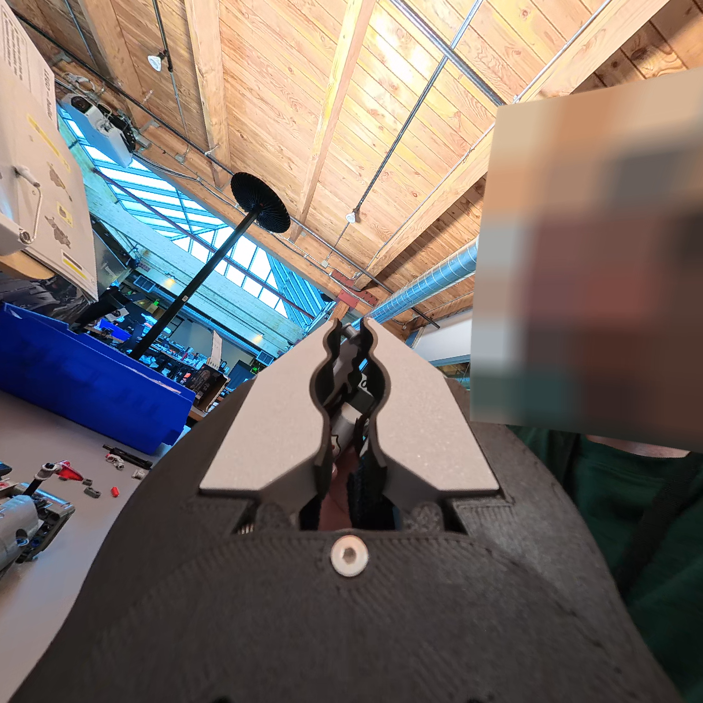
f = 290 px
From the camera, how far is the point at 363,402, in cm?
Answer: 27.6 centimetres
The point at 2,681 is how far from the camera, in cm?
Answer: 13.3 centimetres
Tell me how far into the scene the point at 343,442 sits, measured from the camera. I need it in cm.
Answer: 24.8 centimetres
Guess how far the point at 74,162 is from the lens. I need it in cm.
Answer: 36.9 centimetres
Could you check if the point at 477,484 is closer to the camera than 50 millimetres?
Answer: No
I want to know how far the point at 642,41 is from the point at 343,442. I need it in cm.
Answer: 266.2 centimetres
